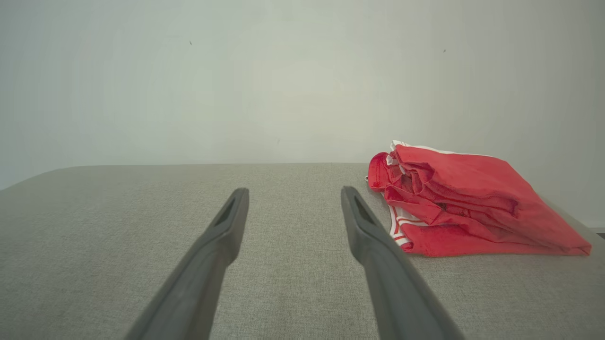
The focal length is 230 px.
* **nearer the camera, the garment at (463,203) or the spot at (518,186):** garment at (463,203)
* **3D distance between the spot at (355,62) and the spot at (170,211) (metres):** 0.480
